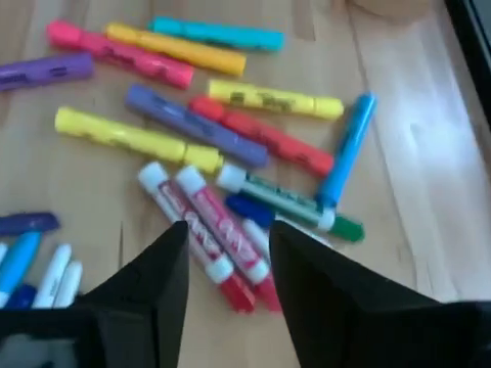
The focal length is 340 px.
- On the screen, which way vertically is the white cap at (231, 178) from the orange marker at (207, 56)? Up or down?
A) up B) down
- B
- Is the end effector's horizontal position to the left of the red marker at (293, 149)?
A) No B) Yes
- B
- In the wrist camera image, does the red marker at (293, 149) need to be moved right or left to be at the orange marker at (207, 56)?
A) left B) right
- A
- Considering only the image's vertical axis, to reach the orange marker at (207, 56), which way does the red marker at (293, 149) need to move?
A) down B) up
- B
